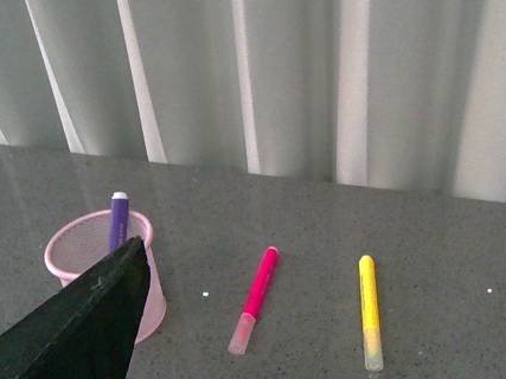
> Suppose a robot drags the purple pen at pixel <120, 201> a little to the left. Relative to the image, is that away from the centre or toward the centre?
away from the centre
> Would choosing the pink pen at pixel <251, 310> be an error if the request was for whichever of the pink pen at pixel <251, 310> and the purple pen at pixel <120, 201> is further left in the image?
yes
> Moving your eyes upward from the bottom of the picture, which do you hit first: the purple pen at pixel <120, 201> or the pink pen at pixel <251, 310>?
the pink pen
